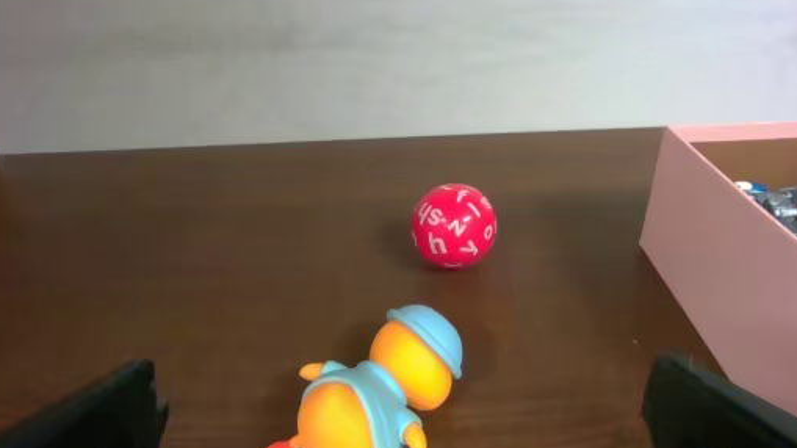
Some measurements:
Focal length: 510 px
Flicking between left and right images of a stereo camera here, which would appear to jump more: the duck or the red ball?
The duck
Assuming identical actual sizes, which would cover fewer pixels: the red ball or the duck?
The red ball
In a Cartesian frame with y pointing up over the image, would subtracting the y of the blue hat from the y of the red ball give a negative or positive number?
Positive
